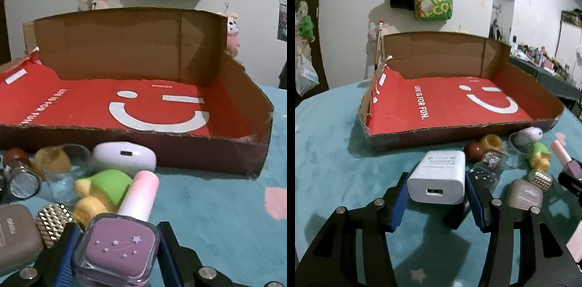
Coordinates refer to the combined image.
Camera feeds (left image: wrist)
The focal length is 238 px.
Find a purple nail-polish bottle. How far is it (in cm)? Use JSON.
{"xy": [118, 250], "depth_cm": 9.7}
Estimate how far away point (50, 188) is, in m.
0.195
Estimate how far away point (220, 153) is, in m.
0.184
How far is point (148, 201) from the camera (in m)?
0.127
